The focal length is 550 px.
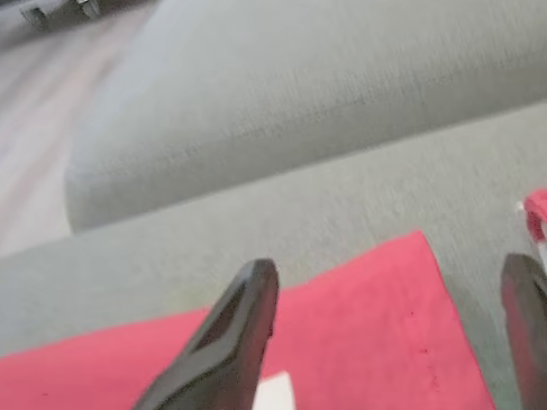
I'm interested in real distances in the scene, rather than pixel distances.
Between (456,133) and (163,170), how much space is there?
0.858 ft

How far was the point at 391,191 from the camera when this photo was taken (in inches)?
10.38

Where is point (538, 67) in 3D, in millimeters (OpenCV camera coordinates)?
(208, -110, 411)

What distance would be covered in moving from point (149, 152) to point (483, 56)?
285mm

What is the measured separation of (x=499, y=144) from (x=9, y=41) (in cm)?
288.4

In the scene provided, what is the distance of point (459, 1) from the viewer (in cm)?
47.0

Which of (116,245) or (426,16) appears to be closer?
(116,245)

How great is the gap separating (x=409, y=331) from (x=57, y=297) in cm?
19.9

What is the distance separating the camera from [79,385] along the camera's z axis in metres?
0.187

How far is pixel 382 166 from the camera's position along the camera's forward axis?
0.292 m

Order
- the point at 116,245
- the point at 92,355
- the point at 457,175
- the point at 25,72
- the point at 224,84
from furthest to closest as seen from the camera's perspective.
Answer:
the point at 25,72
the point at 224,84
the point at 116,245
the point at 457,175
the point at 92,355

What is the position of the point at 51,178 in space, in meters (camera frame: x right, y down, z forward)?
(-0.499, -0.060, 1.388)

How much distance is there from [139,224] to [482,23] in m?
0.311

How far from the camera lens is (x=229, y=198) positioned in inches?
12.90

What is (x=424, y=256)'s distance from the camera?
0.165 metres

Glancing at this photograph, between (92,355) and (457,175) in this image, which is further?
(457,175)

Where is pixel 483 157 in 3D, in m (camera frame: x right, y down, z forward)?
(0.104, -0.024, 0.262)

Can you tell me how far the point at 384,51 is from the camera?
1.487 ft

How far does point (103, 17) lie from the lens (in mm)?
2530

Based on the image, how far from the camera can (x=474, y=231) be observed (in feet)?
0.698

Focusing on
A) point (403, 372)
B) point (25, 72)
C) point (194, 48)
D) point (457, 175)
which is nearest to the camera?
point (403, 372)

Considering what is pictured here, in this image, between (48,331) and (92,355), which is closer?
(92,355)

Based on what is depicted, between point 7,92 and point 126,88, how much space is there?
67.66 inches
